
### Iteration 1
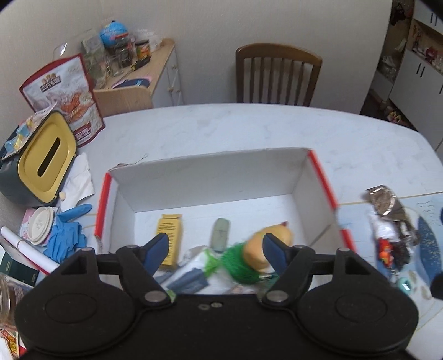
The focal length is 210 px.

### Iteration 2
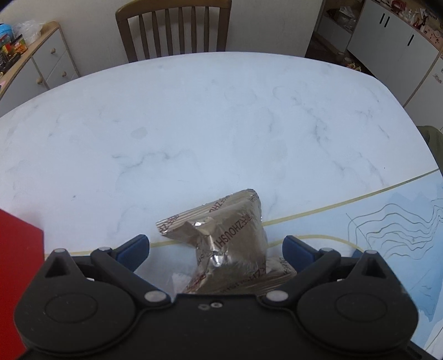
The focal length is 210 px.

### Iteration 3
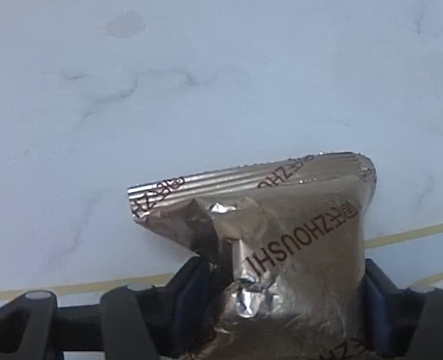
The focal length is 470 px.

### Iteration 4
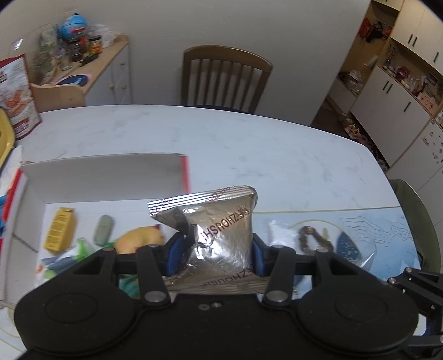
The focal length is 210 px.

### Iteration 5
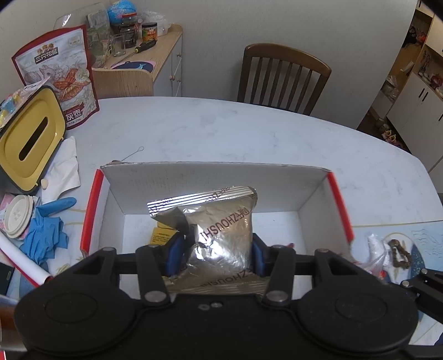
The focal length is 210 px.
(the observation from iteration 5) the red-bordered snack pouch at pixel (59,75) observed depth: 26.9 cm
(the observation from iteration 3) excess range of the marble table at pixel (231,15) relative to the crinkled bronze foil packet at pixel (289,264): 10.0 cm
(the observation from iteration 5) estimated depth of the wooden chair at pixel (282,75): 91.6 cm
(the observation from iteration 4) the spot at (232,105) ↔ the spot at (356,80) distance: 223.3 cm
